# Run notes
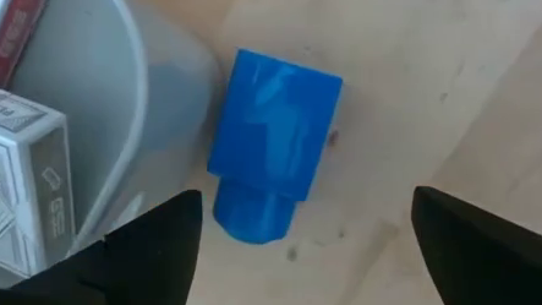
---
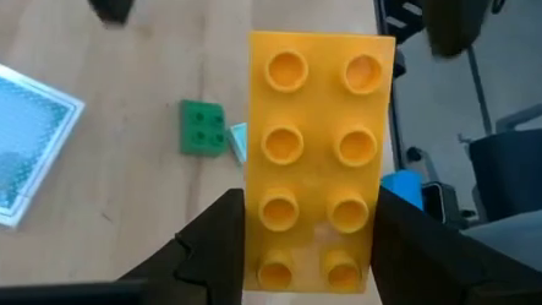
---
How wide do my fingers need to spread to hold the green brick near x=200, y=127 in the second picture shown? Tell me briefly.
Best guess: 3.6 centimeters.

